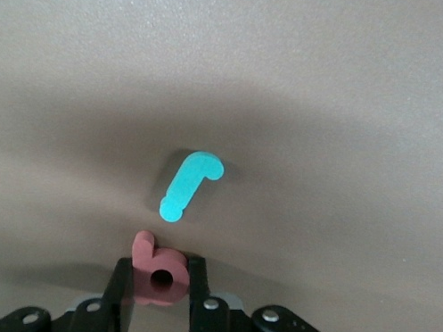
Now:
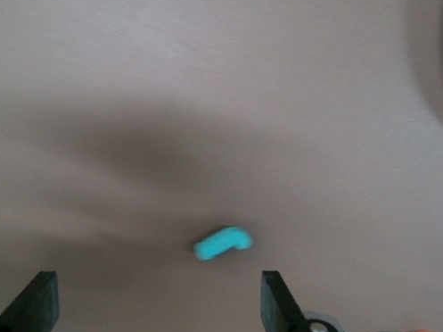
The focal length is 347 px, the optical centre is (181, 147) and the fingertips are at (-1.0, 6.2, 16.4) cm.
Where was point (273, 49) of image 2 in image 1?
out of view
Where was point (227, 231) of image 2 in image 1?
[193, 158]
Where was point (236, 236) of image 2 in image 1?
[205, 162]
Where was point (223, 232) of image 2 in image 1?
[189, 161]
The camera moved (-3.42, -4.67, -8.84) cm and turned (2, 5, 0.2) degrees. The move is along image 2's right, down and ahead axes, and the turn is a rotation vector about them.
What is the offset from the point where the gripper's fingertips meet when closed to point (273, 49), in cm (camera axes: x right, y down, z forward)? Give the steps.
Same point in image 1: out of view, so can't triangulate
Estimated depth ≈ 20.9 cm
Right of the camera = (x − centre x) × depth / focal length = (273 − 181) × 20.9 / 347 = 5.5 cm
Down from the camera = (y − centre y) × depth / focal length = (49 − 147) × 20.9 / 347 = -5.9 cm
Offset = (right, down, depth) − fingertips = (5.5, -5.9, 20.9) − (-1.0, 6.2, 16.4) = (6.5, -12.1, 4.5) cm
Would the fingertips close on that exact spot? no
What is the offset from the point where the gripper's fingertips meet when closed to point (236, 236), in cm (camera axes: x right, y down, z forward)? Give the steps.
Same point in image 1: (205, 162)
Lens distortion: small
With the camera's turn undone = (205, 162) rotated by (-2, -5, -0.2) degrees = (175, 174)
Parallax in y = 174 − 236 = -62 px
Pixels from centre = 174 − 147 = 27 px
Depth = (focal length × move down − pixels from centre × move ahead) / parallax = (347 × (-4.67) − 27 × (-8.84)) / (-62) = (-1620.49 − (-238.68)) / (-62) = -1381.81 / (-62) = 22.3 cm
Right of the camera = (x − centre x) × depth / focal length = (236 − 181) × 22.3 / 347 = 3.5 cm
Down from the camera = (y − centre y) × depth / focal length = (236 − 147) × 22.3 / 347 = 5.7 cm
Offset = (right, down, depth) − fingertips = (3.5, 5.7, 22.3) − (-1.0, 6.2, 16.4) = (4.5, -0.5, 5.9) cm
Would the fingertips close on that exact spot? no
